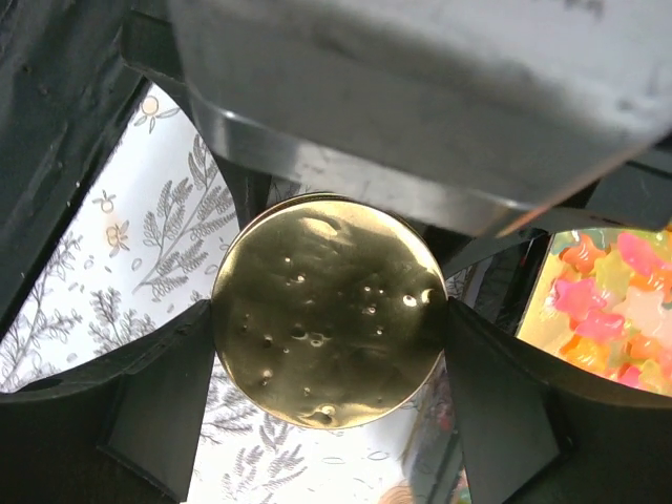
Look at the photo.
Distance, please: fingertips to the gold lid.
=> 15 mm from the fingertips.
